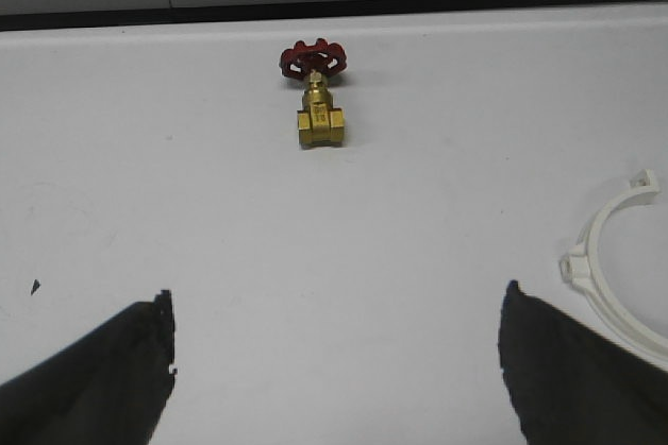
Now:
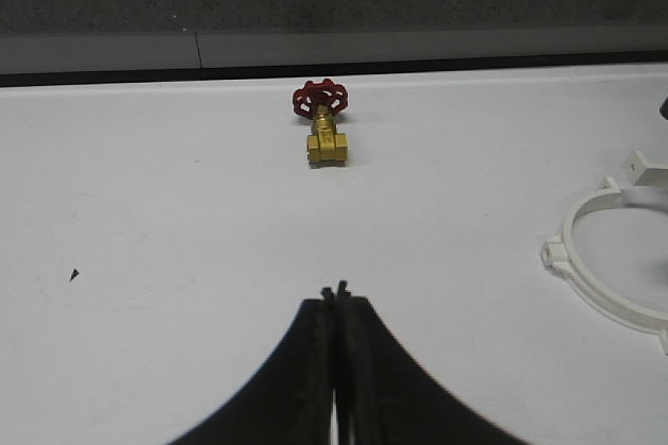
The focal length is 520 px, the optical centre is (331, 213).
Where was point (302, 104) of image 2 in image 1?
[292, 65]
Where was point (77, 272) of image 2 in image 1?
[38, 283]
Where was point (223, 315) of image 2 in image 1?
[202, 339]
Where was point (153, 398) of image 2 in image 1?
hidden
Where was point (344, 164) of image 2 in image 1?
[340, 144]
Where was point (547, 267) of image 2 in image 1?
[565, 280]
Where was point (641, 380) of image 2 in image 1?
hidden
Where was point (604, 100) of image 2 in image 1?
[652, 55]
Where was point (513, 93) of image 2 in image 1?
[544, 45]
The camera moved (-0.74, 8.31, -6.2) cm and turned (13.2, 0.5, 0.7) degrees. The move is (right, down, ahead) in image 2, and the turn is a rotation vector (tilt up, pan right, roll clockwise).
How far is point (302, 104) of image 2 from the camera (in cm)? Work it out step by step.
Same point in image 1: (292, 65)
Lens distortion: small
With the camera's turn undone = (292, 65) rotated by (-13.2, -0.5, -0.7) degrees = (288, 189)
Parallax in y = 189 - 104 = 85 px
Pixels from centre = 189 - 213 = -24 px
Depth = (focal length * move down - pixels from centre * move ahead) / parallax = (520 * 8.31 - (-24) * (-6.2)) / 85 = (4321.2 - 148.8) / 85 = 4172.4 / 85 = 49.1 cm
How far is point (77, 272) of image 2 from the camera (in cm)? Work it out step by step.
Same point in image 1: (38, 283)
Lens distortion: small
With the camera's turn undone = (38, 283) rotated by (-13.2, -0.5, -0.7) degrees = (15, 416)
Parallax in y = 416 - 272 = 144 px
Pixels from centre = 416 - 213 = 203 px
Depth = (focal length * move down - pixels from centre * move ahead) / parallax = (520 * 8.31 - 203 * (-6.2)) / 144 = (4321.2 - (-1258.6)) / 144 = 5579.8 / 144 = 38.7 cm
